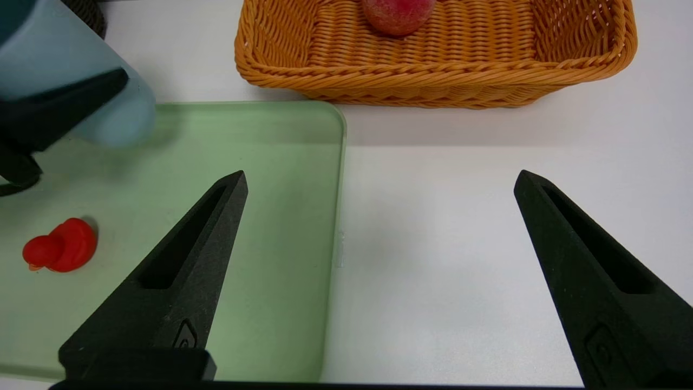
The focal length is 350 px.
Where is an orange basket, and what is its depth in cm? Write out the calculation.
Position in the image: (432, 81)
Edges: (234, 54), (635, 54)
Apparent span = 635 - 234 = 401 px
Actual span ~ 29.1 cm
Depth = focal length * actual span / apparent span = 350 * 29.1 / 401 = 25.4 cm
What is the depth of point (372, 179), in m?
0.33
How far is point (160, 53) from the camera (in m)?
0.41
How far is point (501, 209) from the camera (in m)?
0.30
